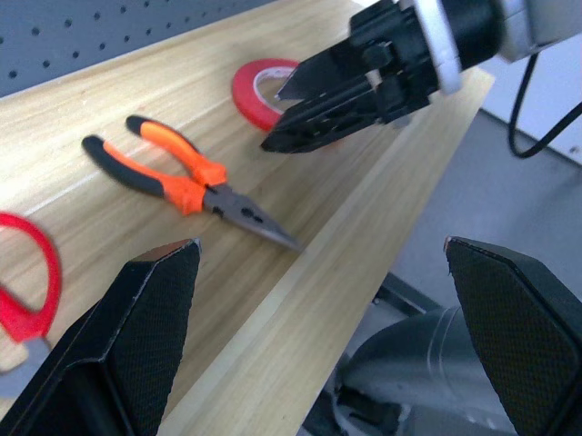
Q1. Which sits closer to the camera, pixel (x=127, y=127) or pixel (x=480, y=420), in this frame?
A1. pixel (x=127, y=127)

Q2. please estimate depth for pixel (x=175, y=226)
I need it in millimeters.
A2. 230

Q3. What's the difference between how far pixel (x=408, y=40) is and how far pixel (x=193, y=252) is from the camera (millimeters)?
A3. 91

